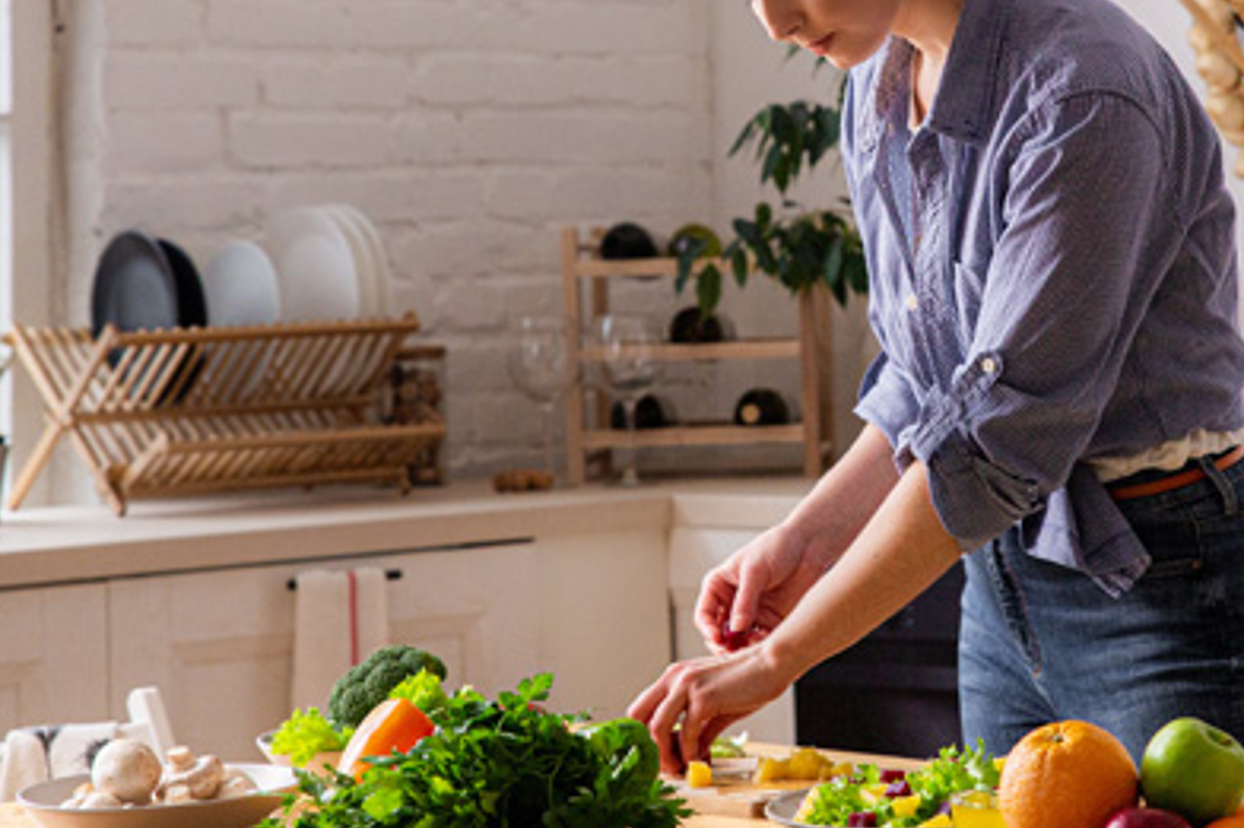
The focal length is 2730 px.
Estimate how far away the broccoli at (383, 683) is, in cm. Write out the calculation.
Endpoints: (326, 716), (437, 656)
True span ~ 9.9 cm
Span in pixels = sqrt((437 - 326)**2 + (716 - 656)**2) = 126 px
Distance from the camera = focal length * true span / span in pixels = 2730 * 9.9 / 126 = 214.5 cm
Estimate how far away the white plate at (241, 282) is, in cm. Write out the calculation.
Endpoints: (240, 238), (240, 326)
True span ~ 13.2 cm
Span in pixels = 326 - 238 = 88 px
Distance from the camera = focal length * true span / span in pixels = 2730 * 13.2 / 88 = 409.5 cm
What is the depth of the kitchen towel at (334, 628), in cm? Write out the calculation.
Endpoints: (323, 568), (323, 707)
True span ~ 18.7 cm
Span in pixels = 707 - 568 = 139 px
Distance from the camera = focal length * true span / span in pixels = 2730 * 18.7 / 139 = 367.3 cm
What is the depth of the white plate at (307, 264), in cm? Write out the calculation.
Endpoints: (312, 206), (312, 321)
True span ~ 17.4 cm
Span in pixels = 321 - 206 = 115 px
Distance from the camera = focal length * true span / span in pixels = 2730 * 17.4 / 115 = 413.1 cm
